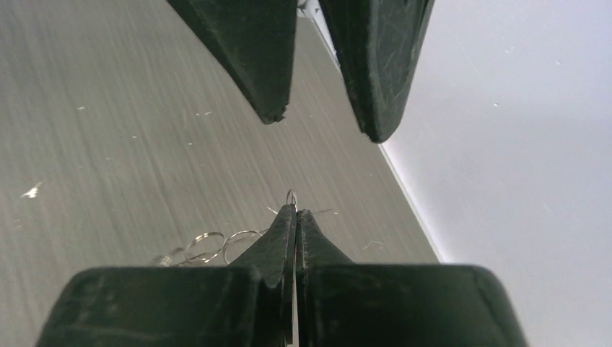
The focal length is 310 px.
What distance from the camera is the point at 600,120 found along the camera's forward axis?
18.09 inches

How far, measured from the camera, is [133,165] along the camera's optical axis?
399 mm

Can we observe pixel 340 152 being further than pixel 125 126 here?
Yes

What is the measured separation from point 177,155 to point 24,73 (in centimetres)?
19.8

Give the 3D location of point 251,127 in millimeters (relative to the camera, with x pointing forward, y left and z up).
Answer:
(530, 86, 84)

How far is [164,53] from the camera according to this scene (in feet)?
1.63

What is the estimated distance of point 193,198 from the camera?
0.42 metres

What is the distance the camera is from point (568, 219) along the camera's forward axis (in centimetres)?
51.0

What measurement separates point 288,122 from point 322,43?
0.30m

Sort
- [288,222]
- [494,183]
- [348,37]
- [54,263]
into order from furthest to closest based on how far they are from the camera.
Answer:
[494,183], [54,263], [288,222], [348,37]

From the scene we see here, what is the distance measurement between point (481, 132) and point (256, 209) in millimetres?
437

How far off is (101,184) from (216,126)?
18.4cm

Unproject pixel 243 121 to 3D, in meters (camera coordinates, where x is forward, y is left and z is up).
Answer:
(0.527, 0.099, 0.095)

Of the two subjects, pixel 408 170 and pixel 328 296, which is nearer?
pixel 328 296

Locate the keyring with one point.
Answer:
(291,196)

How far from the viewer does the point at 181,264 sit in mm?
383

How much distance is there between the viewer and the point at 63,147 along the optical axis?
1.192 feet

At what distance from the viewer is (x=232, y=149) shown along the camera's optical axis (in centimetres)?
49.2
